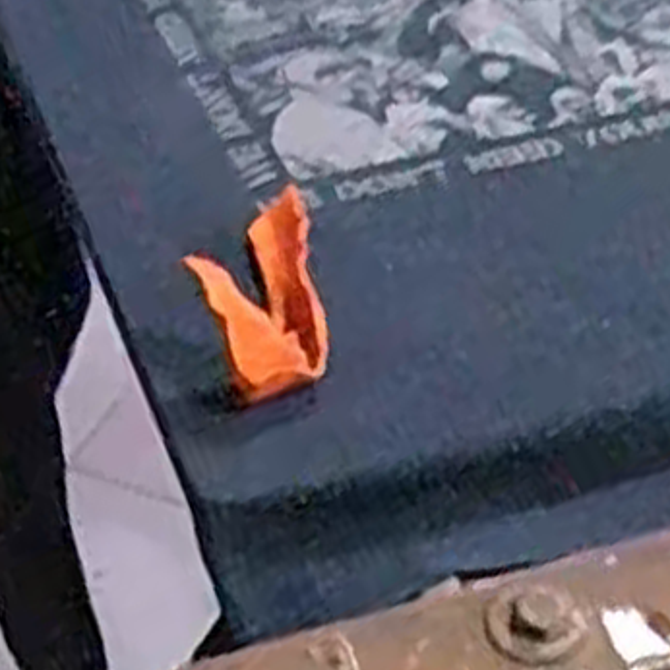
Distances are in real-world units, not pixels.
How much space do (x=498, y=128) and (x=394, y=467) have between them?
0.18m

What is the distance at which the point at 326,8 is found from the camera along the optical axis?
2.120 feet

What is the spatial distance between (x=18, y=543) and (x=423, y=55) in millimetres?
566

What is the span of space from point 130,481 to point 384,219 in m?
0.59

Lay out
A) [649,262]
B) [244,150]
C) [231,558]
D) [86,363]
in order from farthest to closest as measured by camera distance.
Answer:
[86,363] → [244,150] → [649,262] → [231,558]

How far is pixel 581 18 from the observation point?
0.64m

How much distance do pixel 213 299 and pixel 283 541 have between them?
7.4 cm

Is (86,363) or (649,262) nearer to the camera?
(649,262)

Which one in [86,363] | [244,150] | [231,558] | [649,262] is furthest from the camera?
[86,363]

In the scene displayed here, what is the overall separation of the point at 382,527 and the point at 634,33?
0.27 m

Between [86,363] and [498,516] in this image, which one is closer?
[498,516]

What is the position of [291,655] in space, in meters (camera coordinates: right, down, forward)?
(-0.010, 0.072, 0.349)

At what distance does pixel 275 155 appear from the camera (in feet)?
1.85

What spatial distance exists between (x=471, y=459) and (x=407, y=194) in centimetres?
12.0

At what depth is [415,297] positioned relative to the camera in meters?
0.49

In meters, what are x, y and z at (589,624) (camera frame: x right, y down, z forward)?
(0.058, 0.066, 0.353)

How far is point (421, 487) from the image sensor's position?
0.46 metres

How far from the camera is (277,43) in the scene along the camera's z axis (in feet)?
2.05

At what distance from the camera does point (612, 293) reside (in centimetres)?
49.9

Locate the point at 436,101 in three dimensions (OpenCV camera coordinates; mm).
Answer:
(39, -91, 597)

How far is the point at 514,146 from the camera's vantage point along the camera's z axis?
57.2 cm

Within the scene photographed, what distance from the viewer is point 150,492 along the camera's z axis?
43.10 inches

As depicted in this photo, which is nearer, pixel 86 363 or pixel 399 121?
pixel 399 121
